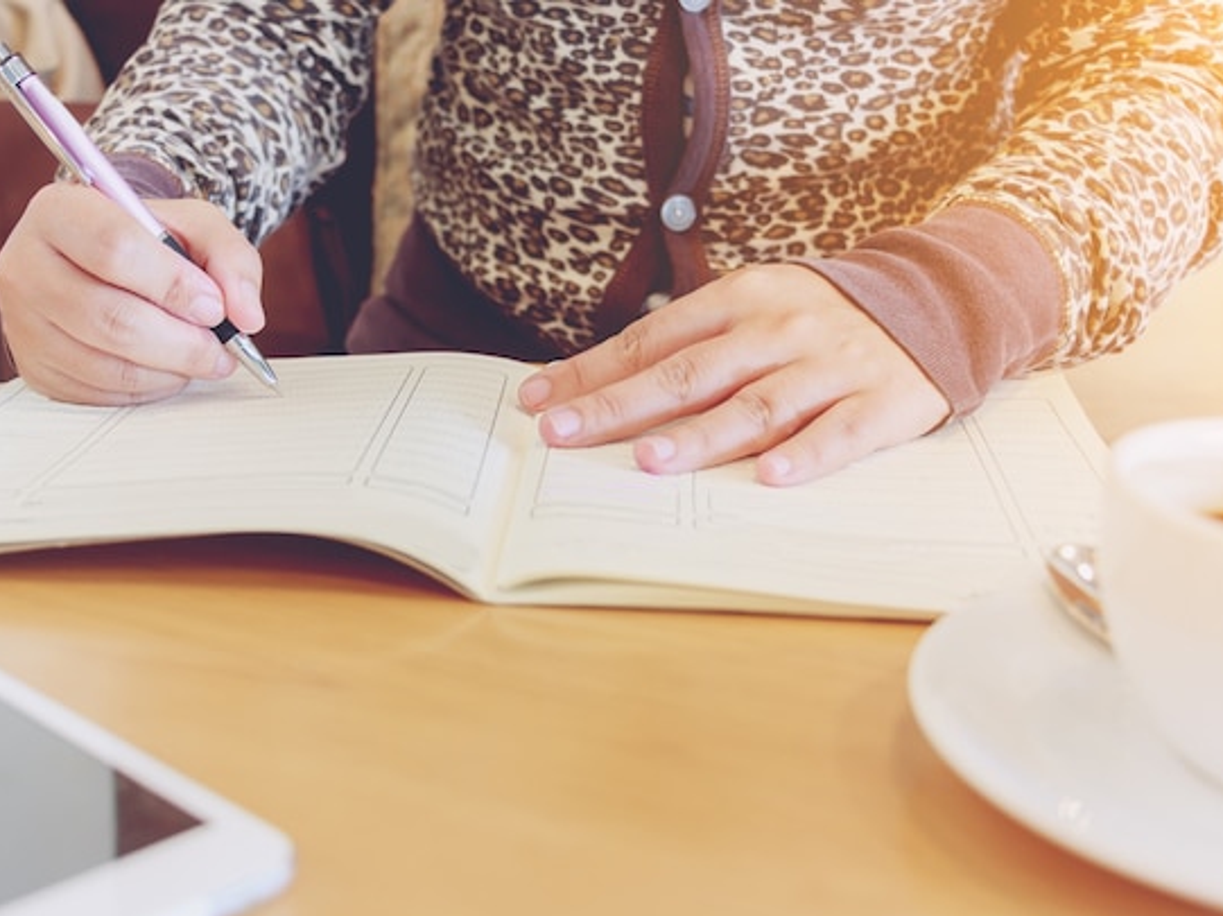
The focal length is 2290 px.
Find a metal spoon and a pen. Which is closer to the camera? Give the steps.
Metal spoon: pixel (1079, 586), depth ≈ 54.9 cm
Pen: pixel (102, 177), depth ≈ 73.0 cm
Comparison: 54.9 < 73.0
Answer: metal spoon
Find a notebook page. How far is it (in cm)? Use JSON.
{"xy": [830, 521], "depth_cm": 62.6}
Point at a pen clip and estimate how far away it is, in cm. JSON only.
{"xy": [23, 105], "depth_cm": 71.0}
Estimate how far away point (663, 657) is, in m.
0.574
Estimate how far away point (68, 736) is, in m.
0.508
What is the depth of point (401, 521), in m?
0.611
